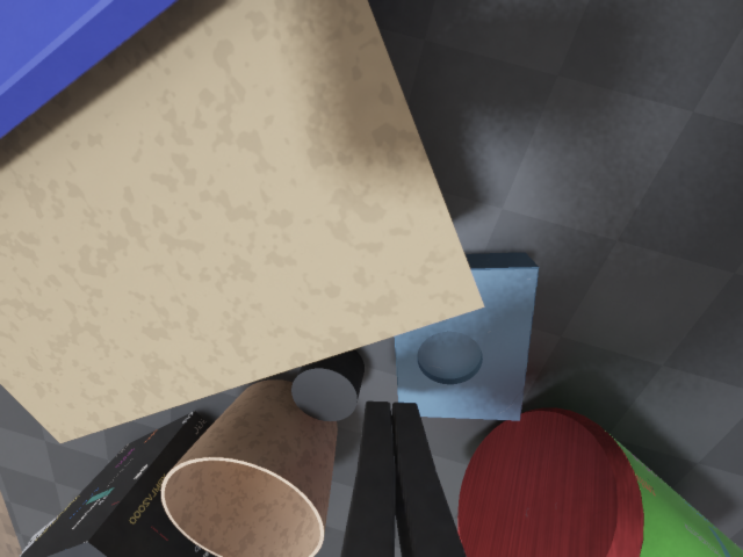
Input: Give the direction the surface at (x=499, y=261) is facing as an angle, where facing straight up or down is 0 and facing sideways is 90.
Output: roughly 90 deg
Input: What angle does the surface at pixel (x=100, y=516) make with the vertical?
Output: roughly 0 deg
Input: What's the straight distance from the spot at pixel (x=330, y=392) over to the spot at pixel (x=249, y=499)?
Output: roughly 8.2 cm
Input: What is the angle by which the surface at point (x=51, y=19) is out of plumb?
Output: roughly 61 deg
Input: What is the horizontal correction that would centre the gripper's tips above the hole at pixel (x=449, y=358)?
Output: roughly 2.4 cm
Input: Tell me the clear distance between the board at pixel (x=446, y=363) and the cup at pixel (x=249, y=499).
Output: roughly 3.7 cm
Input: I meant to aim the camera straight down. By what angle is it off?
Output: roughly 24 deg
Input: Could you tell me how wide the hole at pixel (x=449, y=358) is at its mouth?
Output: roughly 2.5 cm
